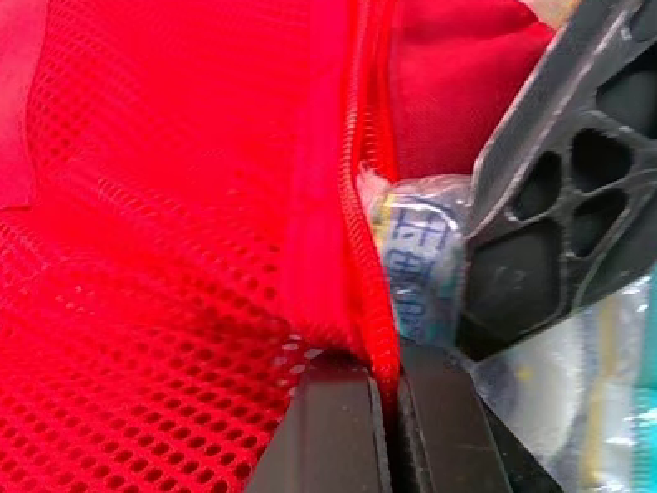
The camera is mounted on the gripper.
Along the camera's viewing axis, the point at x=384, y=246 is 9.7 centimetres out.
Along the camera's viewing axis, the first-aid pouch @ x=163, y=226 is 12.6 centimetres out.
Along the camera's viewing axis, the point at x=413, y=359 is 8.1 centimetres out.
